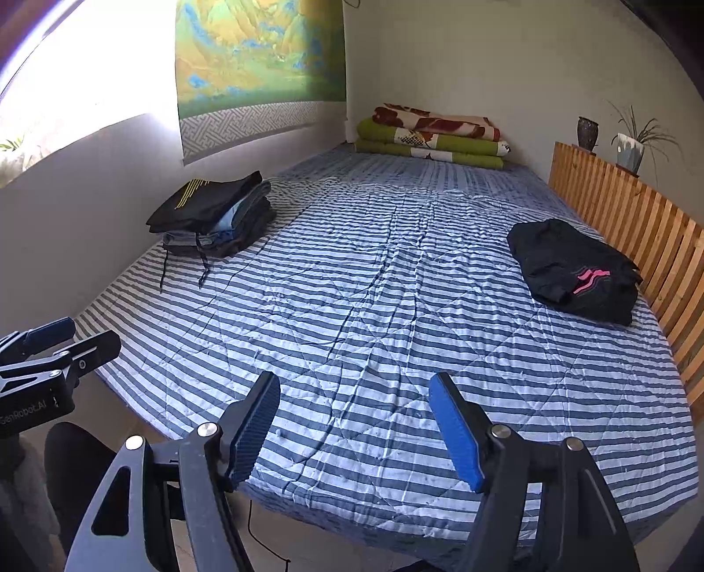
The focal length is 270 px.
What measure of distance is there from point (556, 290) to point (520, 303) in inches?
3.26

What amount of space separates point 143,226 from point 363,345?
74.4cm

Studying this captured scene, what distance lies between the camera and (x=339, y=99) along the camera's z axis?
57.23 inches

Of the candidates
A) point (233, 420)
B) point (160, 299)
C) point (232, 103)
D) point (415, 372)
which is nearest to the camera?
point (233, 420)

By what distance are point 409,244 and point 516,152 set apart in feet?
5.436

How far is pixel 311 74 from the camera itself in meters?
1.077

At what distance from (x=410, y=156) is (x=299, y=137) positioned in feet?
2.068

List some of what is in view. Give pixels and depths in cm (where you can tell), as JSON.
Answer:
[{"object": "striped bed", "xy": [396, 308], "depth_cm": 40.8}, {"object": "wooden slat rail", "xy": [638, 229]}]

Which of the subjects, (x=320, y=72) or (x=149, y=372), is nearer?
(x=149, y=372)

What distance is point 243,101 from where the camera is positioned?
2.497 ft

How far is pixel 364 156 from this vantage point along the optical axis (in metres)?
1.372

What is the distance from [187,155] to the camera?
2.104 feet

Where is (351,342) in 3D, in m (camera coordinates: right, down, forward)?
(-0.002, 0.051, 0.362)

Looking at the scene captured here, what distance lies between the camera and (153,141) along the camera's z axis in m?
0.517

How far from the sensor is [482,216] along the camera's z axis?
0.659 m

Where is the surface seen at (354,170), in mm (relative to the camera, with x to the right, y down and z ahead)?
(5, -590, 1093)

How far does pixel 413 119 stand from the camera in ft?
4.034

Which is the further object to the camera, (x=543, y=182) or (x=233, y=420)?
(x=543, y=182)
